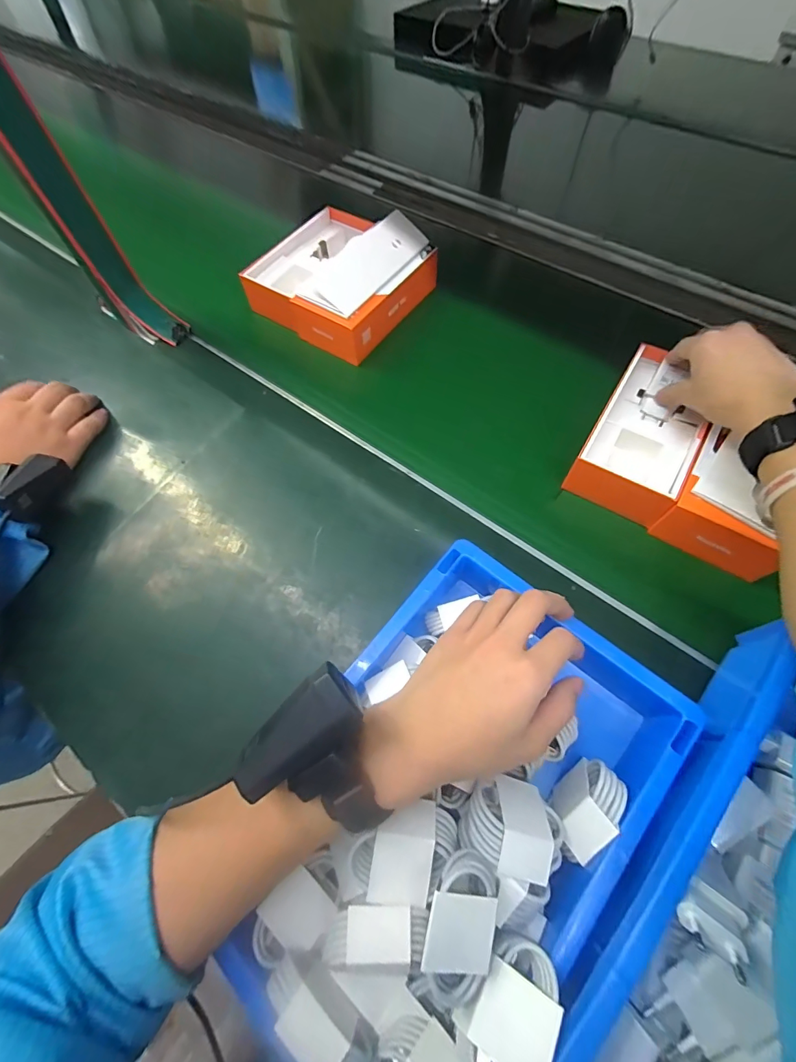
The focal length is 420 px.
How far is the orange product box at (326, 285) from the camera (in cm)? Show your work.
Endpoints: (287, 329), (403, 214)
Real size ≈ 22.1 cm
Apparent size = √((403 - 287)² + (329 - 214)²) = 163 px
Depth = focal length × real size / apparent size = 420 × 22.1 / 163 = 56.9 cm
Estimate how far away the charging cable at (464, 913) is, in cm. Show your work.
Endpoints: (477, 853), (443, 1012)
Real size ≈ 8.9 cm
Apparent size = √((477 - 443)² + (1012 - 853)²) = 163 px
Depth = focal length × real size / apparent size = 420 × 8.9 / 163 = 22.9 cm
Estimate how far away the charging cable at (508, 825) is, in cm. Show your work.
Endpoints: (508, 776), (508, 878)
Real size ≈ 6.6 cm
Apparent size = 878 - 776 = 102 px
Depth = focal length × real size / apparent size = 420 × 6.6 / 102 = 27.2 cm
